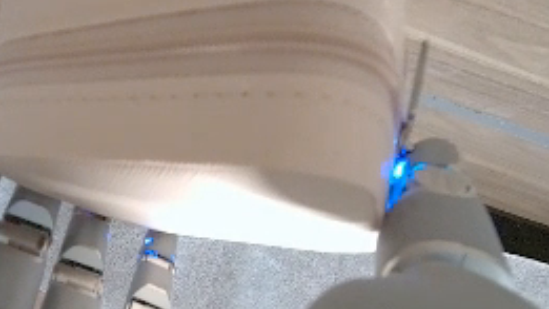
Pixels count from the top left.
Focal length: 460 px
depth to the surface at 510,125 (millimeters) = 471
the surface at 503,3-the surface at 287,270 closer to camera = surface at 503,3
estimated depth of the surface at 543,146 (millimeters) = 501
